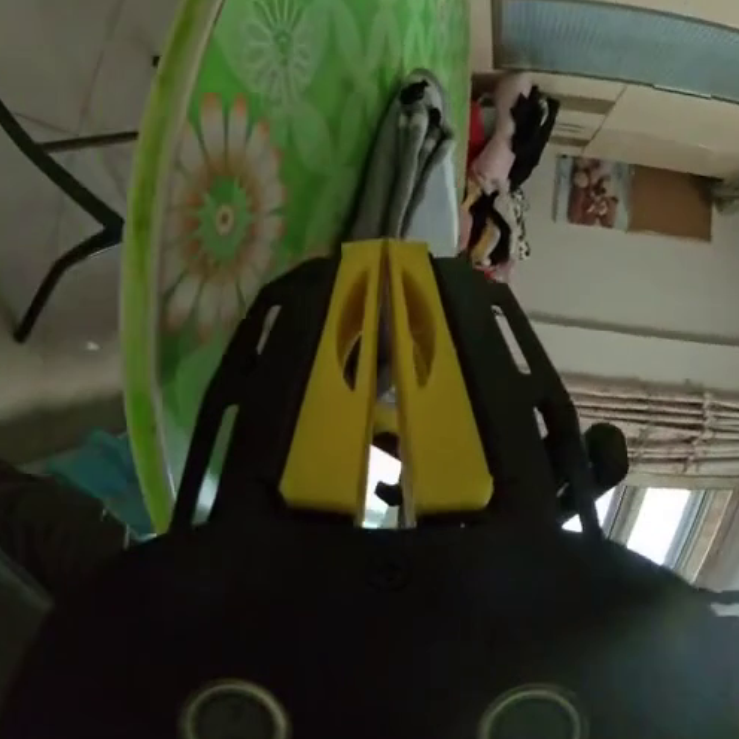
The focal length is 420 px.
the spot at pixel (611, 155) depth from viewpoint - 6.4 ft
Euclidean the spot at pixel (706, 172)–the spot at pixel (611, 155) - 2.1 ft
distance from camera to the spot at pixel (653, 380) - 7.8 ft
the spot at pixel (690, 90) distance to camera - 3.5 ft
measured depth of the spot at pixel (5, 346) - 2.4 ft
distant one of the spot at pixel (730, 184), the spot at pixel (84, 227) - the spot at pixel (730, 184)
